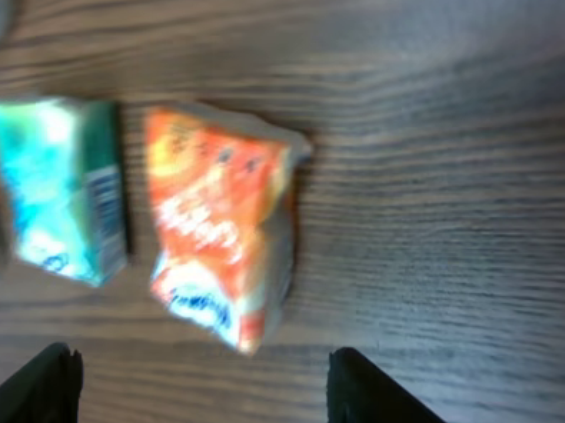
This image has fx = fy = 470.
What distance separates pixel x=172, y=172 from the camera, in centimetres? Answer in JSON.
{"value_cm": 14.1}
